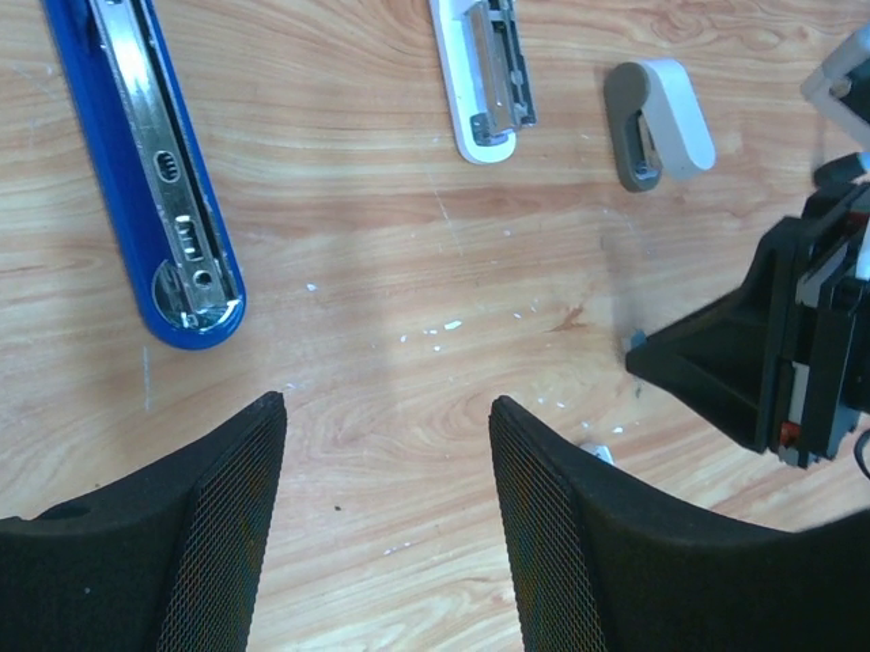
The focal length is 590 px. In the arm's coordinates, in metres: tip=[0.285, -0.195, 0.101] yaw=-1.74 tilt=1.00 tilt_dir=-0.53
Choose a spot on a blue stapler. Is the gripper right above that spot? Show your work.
Blue stapler: at (108, 33)
Going straight down, the gripper lands at: (275, 385)
Gap right in the picture ~ -0.066 m
Gap up in the picture ~ 0.107 m
Picture right, in the arm's axes = (cos(yaw), sin(yaw)) = (cos(-1.74), sin(-1.74)) = (-0.168, -0.986)
Picture up, in the arm's axes = (-sin(yaw), cos(yaw)) = (0.986, -0.168)
Move = gap right * picture right + gap up * picture up = -0.066 * (-0.168, -0.986) + 0.107 * (0.986, -0.168) = (0.117, 0.047) m
Goal = tip + move = (0.285, -0.195) + (0.117, 0.047) = (0.402, -0.148) m
Length of the move = sqrt(0.117**2 + 0.047**2) = 0.126 m
Lined up (within 0.02 m)? 0.126 >= 0.02, so no
